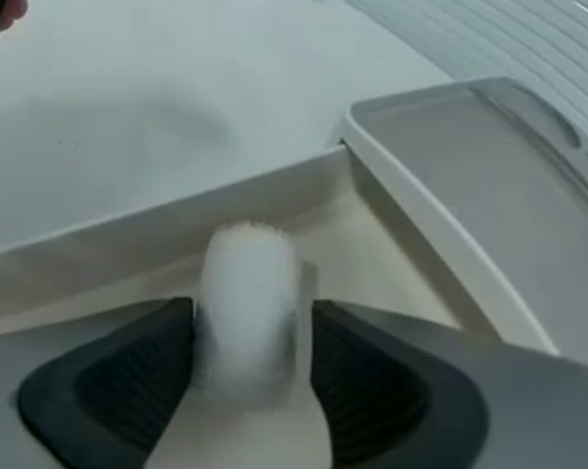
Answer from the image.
- Does pixel (46, 188) appear deeper in the image than pixel (235, 75)?
- nope
- So how far away from us is pixel (176, 48) in this picture? Reply in plain English.
- About 25.6 cm from the camera.
- Depth of pixel (344, 77) from the viewer? Reply in plain English.
- 30.8 cm from the camera.
- Pixel (58, 223) — depth? Reply in plain English.
- It's 14.0 cm away.
- Depth estimate for pixel (462, 91), please. Reply in plain English.
- The camera is 19.1 cm from pixel (462, 91).
- What's the camera depth reading for pixel (468, 16)? Reply in plain English.
- Its depth is about 35.3 cm.
- Could you tell me how far apart pixel (176, 48) and pixel (468, 16) really are? Reply in plain English.
- 43.5 cm
